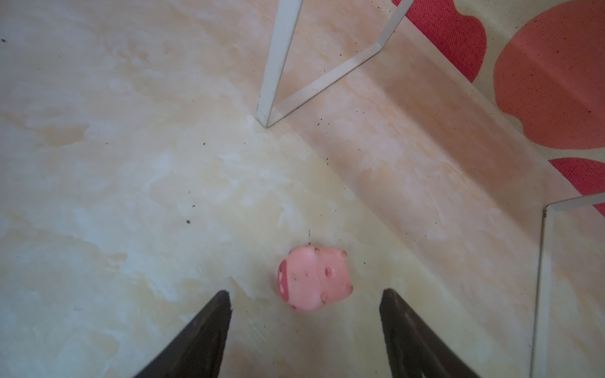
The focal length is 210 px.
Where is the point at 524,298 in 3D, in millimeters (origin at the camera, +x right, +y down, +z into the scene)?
(198, 102, 191)

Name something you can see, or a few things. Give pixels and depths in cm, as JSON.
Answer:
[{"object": "loose pig", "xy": [314, 281], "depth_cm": 10.9}]

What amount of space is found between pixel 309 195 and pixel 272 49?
9.3 cm

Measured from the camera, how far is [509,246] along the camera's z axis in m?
0.212

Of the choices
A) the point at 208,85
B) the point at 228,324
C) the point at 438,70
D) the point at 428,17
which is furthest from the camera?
the point at 428,17

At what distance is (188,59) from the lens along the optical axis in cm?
17.3

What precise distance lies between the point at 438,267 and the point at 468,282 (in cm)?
3.1

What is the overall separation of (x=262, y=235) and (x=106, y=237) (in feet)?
0.270

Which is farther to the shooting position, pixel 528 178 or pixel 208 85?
pixel 528 178

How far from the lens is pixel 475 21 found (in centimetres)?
29.9

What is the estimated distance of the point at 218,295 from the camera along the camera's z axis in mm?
86

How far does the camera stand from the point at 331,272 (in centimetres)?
11.7

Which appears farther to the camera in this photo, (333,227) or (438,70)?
(438,70)

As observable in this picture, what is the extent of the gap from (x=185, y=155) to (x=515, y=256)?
1.011 feet

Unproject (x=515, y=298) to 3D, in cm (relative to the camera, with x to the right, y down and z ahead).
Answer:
(18.6, 9.9, 18.8)

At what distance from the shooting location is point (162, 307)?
0.109 m

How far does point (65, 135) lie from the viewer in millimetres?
124

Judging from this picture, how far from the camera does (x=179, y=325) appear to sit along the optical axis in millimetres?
109
